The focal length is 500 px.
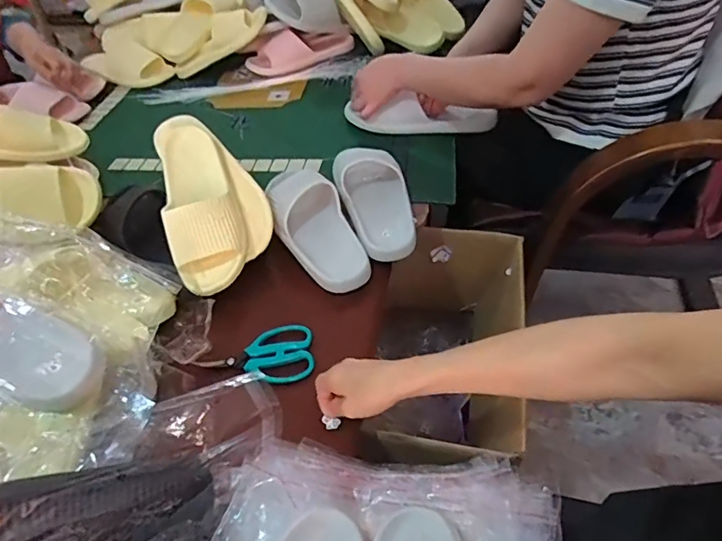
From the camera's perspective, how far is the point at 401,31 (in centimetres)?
125.0

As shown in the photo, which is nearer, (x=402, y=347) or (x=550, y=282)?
(x=402, y=347)

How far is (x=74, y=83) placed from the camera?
1.175 m

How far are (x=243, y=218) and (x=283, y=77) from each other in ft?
2.025

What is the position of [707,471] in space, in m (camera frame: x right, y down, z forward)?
(0.713, 0.413, 1.005)

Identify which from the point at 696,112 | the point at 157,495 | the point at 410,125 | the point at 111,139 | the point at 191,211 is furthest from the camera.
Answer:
the point at 111,139

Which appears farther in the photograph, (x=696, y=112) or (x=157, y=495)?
(x=696, y=112)

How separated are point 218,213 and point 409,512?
1.503ft

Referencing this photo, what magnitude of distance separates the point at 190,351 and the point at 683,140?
0.724 metres

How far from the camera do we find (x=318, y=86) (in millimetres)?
1194

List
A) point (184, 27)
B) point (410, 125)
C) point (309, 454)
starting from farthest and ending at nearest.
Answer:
1. point (184, 27)
2. point (410, 125)
3. point (309, 454)

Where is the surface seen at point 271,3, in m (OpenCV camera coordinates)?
(-0.208, -0.622, 1.225)

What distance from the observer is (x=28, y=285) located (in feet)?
1.857

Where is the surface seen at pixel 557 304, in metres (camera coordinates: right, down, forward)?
(0.538, 0.094, 1.368)

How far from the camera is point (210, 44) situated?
4.196ft

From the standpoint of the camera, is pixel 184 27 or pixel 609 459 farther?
pixel 184 27

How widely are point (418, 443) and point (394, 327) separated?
1.463ft

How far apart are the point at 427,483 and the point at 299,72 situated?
3.366 feet

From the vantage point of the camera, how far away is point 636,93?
82.6 cm

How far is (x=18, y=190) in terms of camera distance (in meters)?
0.753

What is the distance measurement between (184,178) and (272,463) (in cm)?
44.8

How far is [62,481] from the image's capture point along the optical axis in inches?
16.59

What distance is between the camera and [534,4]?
2.759 feet
